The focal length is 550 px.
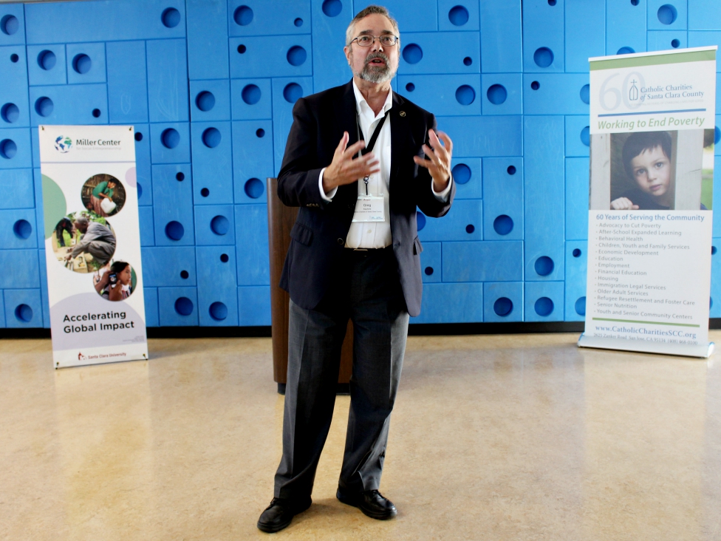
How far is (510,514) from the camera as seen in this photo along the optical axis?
1.95 metres

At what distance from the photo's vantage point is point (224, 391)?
11.0ft

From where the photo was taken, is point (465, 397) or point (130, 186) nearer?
point (465, 397)

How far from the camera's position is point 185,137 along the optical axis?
4.63 m

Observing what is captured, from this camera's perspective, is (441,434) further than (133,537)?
Yes

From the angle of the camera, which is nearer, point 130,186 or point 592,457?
point 592,457

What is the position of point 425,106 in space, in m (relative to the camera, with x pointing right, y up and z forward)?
(0.53, 1.34, 4.54)

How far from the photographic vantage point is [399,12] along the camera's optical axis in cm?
446

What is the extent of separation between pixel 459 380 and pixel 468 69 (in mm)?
2563

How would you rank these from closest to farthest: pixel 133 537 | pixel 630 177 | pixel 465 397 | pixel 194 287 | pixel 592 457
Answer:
pixel 133 537 < pixel 592 457 < pixel 465 397 < pixel 630 177 < pixel 194 287

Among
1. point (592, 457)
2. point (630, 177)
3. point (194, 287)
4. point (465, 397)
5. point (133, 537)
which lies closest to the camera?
point (133, 537)

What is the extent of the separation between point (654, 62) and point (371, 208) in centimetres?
316

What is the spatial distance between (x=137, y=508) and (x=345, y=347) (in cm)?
143

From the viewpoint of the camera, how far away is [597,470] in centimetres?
225

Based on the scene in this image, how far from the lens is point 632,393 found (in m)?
3.13

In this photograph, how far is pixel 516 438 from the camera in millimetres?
2569

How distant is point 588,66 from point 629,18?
18.8 inches

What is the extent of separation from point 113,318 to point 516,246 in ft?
10.5

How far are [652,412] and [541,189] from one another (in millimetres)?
2207

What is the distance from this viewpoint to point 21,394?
3.38 meters

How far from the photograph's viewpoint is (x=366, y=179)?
1769 mm

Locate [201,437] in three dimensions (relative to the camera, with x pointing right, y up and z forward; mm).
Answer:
(-765, -804, 2663)

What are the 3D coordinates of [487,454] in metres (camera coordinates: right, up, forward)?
(0.56, -0.80, 2.42)
